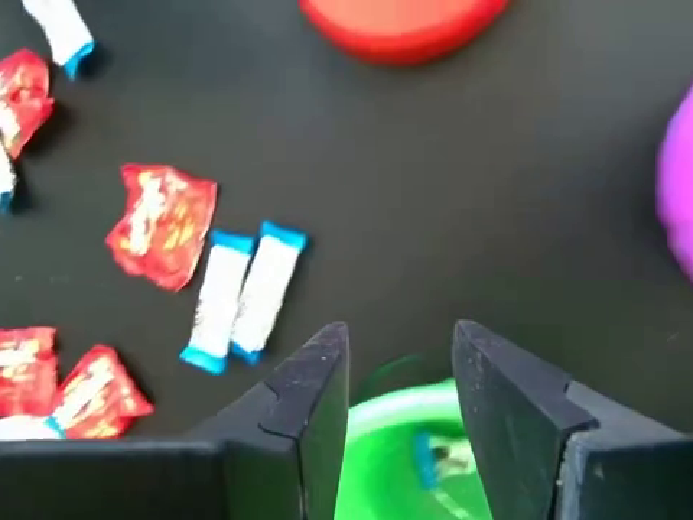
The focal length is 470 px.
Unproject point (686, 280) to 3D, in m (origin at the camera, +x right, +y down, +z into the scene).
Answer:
(0.181, 0.011, 0.240)

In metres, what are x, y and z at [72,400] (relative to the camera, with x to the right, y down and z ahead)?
(-0.214, 0.110, 0.372)

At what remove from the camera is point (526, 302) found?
26.9 centimetres

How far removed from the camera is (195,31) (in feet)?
1.10

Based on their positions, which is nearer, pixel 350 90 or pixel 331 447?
pixel 331 447

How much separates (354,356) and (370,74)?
0.18 m

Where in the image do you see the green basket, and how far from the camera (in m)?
[397,442], 0.279 m

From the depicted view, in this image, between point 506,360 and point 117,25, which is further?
point 117,25

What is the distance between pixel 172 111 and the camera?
34.6cm

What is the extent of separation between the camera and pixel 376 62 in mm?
293

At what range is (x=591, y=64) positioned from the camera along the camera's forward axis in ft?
0.82

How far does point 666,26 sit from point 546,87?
6.5 cm

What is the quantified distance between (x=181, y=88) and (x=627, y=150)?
295 millimetres

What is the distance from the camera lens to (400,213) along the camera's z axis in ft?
0.96

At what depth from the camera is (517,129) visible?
0.873 feet

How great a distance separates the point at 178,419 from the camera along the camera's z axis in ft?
1.18

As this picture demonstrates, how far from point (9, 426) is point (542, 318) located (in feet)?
1.41

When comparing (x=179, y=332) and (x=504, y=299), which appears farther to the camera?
(x=179, y=332)
